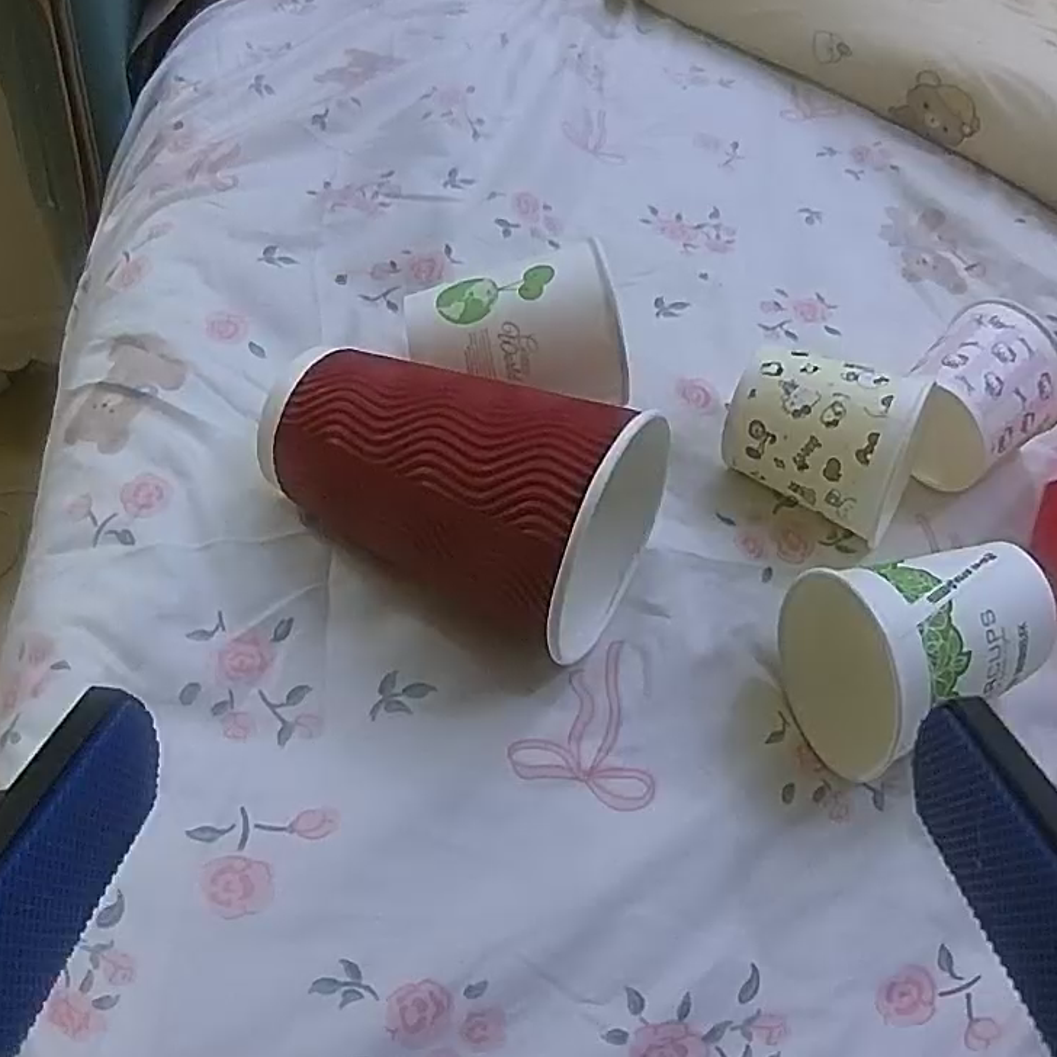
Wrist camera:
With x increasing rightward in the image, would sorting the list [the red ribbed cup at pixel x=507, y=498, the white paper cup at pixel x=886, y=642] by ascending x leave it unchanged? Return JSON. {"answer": "yes"}
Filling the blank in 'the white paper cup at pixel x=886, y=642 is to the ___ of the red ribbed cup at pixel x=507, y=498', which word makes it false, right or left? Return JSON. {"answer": "left"}
